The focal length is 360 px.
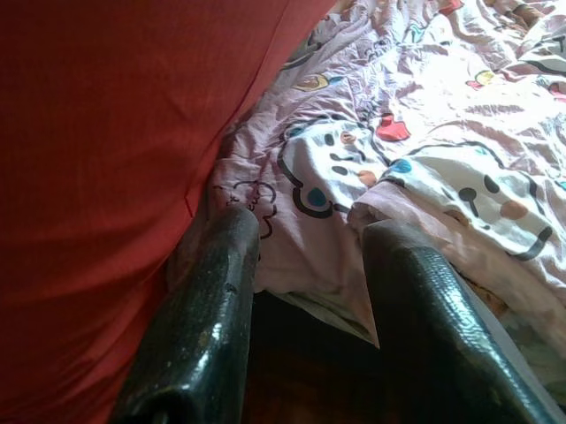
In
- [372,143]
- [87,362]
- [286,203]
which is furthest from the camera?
[372,143]

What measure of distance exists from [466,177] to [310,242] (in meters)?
0.201

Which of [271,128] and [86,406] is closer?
[86,406]

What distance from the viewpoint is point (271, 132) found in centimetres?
55.5

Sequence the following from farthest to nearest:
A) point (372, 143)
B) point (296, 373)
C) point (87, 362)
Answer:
point (296, 373) > point (372, 143) > point (87, 362)

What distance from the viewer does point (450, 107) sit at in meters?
0.618

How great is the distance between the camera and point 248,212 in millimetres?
98

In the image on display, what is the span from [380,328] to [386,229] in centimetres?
2.4

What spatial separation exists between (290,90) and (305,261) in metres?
0.326

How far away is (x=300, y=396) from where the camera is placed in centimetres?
79.4

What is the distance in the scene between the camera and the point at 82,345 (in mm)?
352

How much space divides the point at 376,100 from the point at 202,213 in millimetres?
340

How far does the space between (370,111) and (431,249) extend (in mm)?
543

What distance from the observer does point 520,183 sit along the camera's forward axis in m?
0.429

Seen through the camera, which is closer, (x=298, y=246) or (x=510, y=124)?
(x=298, y=246)

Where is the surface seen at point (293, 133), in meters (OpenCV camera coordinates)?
(0.014, -0.116, 0.529)

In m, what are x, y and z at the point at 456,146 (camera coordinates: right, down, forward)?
(0.228, -0.086, 0.466)

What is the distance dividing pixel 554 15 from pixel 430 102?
1.502 feet

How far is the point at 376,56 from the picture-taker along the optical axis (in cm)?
69.0

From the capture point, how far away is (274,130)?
55.6 centimetres

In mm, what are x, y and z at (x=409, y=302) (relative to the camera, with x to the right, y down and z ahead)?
(24, 17, 66)

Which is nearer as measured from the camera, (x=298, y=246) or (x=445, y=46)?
(x=298, y=246)

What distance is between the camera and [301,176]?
0.471 m
